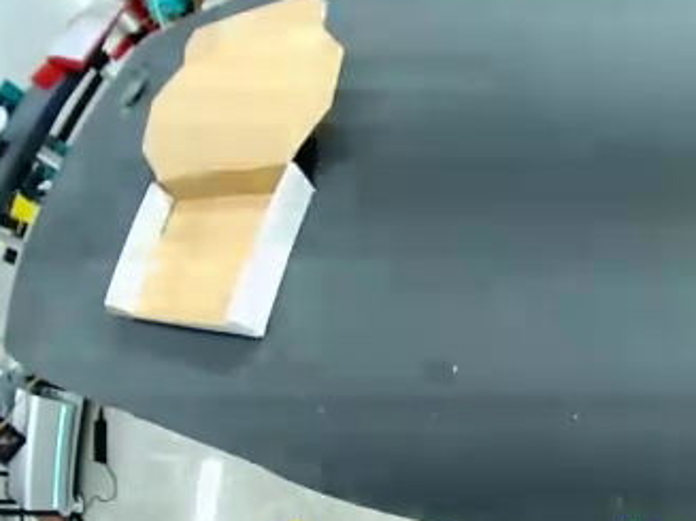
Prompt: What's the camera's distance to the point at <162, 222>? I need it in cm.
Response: 47.9 centimetres or so.

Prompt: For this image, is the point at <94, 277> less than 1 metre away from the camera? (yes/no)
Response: yes

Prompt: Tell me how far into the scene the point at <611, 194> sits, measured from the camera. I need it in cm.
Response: Roughly 28.8 centimetres from the viewpoint.

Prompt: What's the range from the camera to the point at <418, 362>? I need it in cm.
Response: It's roughly 29.6 centimetres from the lens.

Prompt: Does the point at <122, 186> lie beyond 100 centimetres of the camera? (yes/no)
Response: no

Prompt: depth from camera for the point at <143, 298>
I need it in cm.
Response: That's 45.2 centimetres.

